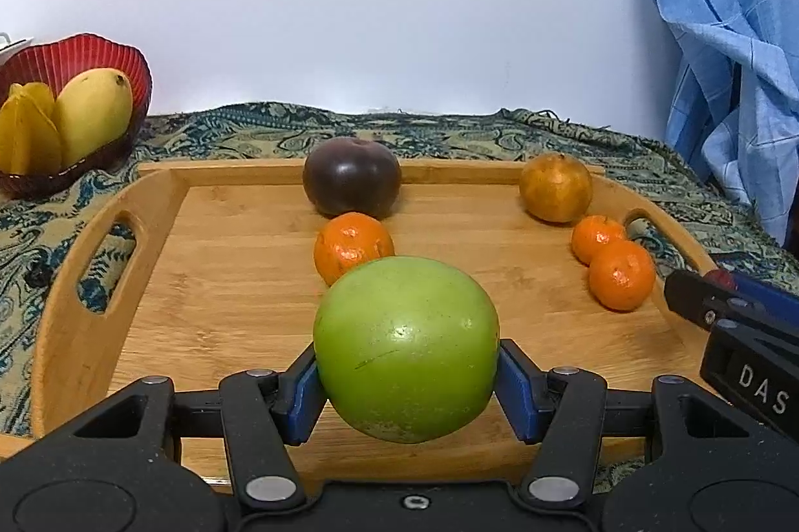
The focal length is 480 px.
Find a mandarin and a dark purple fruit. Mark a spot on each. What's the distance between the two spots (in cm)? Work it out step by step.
Mandarin: pixel (353, 246), depth ≈ 23.9 cm
Dark purple fruit: pixel (351, 175), depth ≈ 29.8 cm
Gap in the image plane ≈ 4.3 cm
Depth gap = 29.8 - 23.9 = 5.9 cm
Distance = √(gap in the image plane² + depth gap²) = √(4.3² + 5.9²) = 7.3 cm
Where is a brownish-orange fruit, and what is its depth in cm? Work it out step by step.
Location: (554, 187)
Edge pixels: (544, 222), (566, 156)
Span in pixels = √((566 - 544)² + (222 - 156)²) = 70 px
True span ≈ 4.8 cm
Depth = focal length × true span / span in pixels = 480 × 4.8 / 70 = 32.9 cm
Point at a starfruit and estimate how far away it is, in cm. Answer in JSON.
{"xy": [23, 130], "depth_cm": 29.5}
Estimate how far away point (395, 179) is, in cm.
31.5
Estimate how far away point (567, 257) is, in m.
0.30
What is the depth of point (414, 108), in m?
0.67
